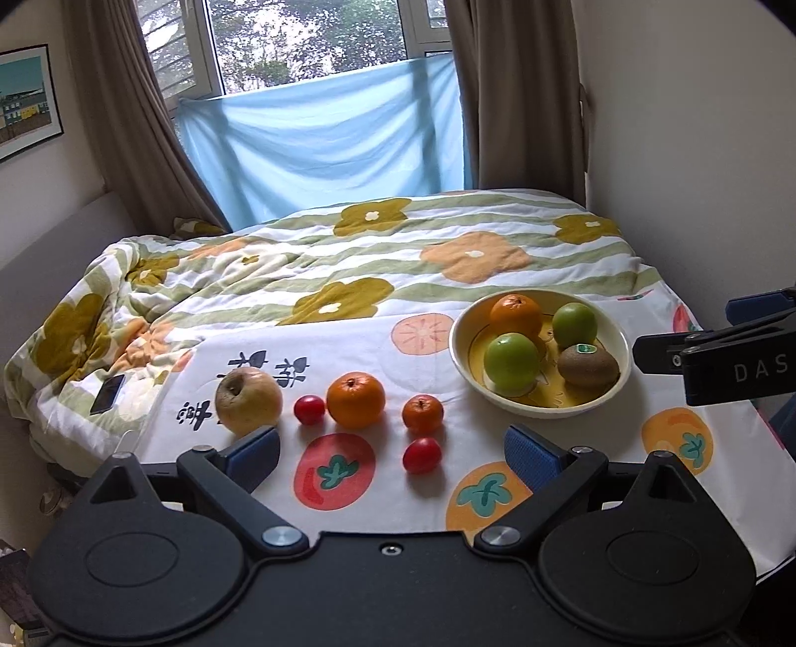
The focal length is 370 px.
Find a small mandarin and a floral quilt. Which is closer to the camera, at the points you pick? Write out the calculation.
Small mandarin: at (423, 413), depth ≈ 33.0 cm
Floral quilt: at (448, 234), depth ≈ 107.5 cm
Depths: 33.0 < 107.5
Closer: small mandarin
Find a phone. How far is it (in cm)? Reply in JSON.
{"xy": [108, 394], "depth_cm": 74.1}
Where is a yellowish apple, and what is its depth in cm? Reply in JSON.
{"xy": [249, 401], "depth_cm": 33.4}
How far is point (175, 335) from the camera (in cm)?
92.3
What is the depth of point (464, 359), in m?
0.390
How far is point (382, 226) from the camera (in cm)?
119.7
